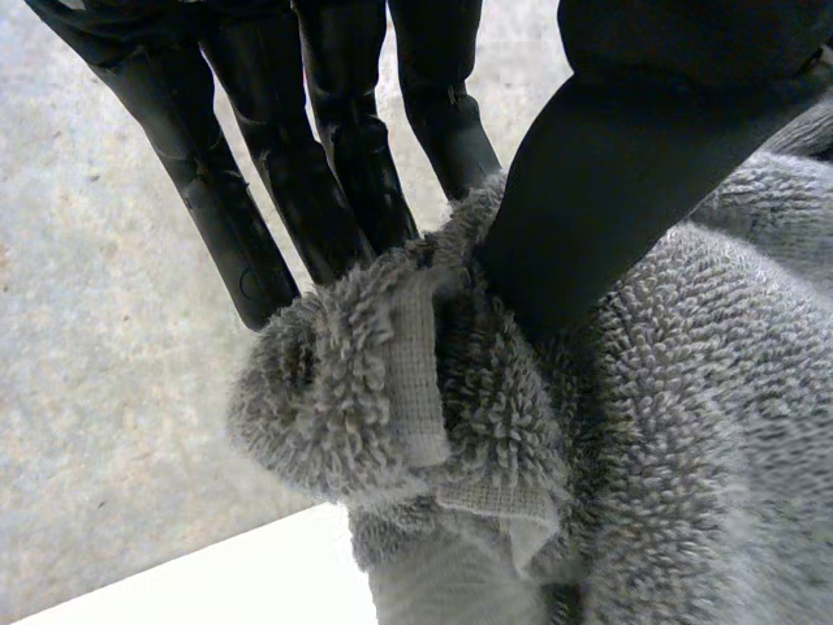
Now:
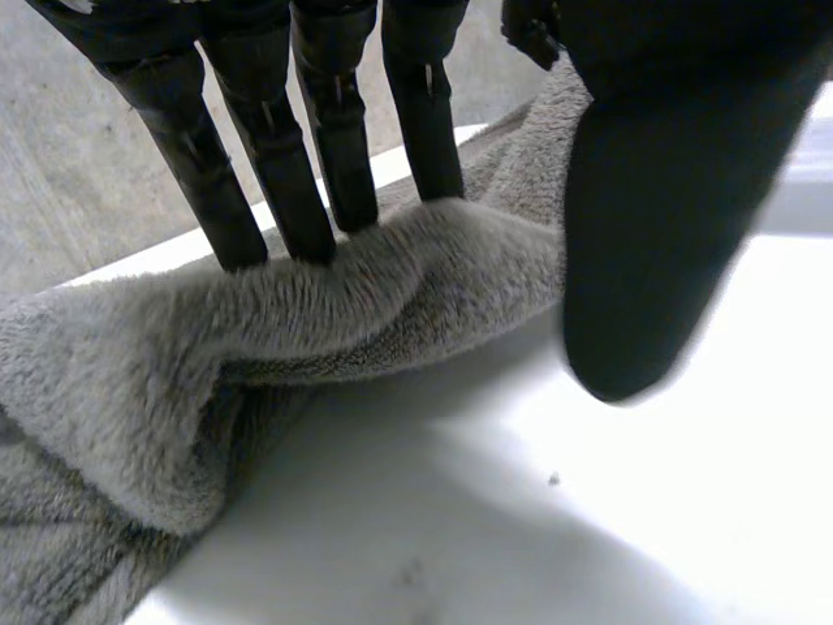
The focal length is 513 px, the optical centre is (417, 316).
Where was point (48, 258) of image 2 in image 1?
[259, 502]
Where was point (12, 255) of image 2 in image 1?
[234, 498]
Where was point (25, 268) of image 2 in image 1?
[240, 510]
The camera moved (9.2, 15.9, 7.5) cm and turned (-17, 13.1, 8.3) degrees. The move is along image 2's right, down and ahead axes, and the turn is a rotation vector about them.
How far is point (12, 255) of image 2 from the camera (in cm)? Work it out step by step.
Same point in image 1: (234, 498)
Lens distortion: small
With the camera's turn undone = (234, 498) rotated by (17, -13.1, -8.3) degrees = (126, 383)
Shift in y = 383 − 255 = 128 px
Pixels from centre = 383 − 316 = 67 px
Depth = (focal length × move down − pixels from centre × move ahead) ÷ shift = (513 × 15.9 − 67 × 7.5) ÷ 128 = (8156.7 − 502.5) ÷ 128 = 7654.2 ÷ 128 = 59.8 cm
